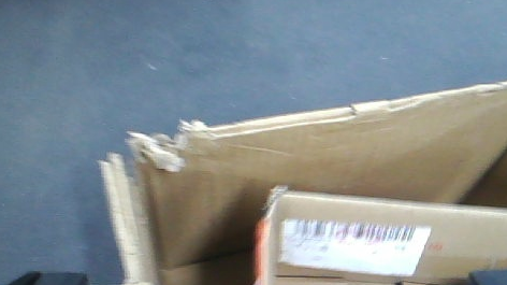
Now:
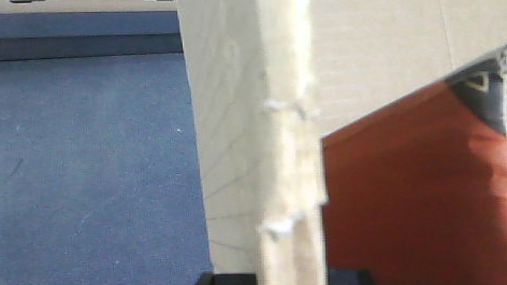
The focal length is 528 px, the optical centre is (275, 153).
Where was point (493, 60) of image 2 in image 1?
moved
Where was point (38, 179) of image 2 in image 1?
[23, 127]
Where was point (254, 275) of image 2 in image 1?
on the gripper
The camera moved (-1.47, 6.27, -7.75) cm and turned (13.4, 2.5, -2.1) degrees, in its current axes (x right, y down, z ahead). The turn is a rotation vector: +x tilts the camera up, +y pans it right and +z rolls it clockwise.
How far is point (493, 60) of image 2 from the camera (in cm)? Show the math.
Match in image 1: it moved, so can't triangulate
Depth by eye ≈ 13.0 cm
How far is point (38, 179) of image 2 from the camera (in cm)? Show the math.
Match in image 1: (23, 127)
Lens distortion: small
Corrected for the turn = (23, 127) rotated by (-13.4, -2.5, 2.1) degrees = (-11, 242)
Parallax in y = 242 − 179 = 63 px
Pixels from centre = 242 − 153 = 89 px
Depth = (focal length × move down − pixels from centre × move ahead) ÷ parallax = (528 × 6.27 − 89 × (-7.75)) ÷ 63 = (3310.56 − (-689.75)) ÷ 63 = 4000.31 ÷ 63 = 63.5 cm
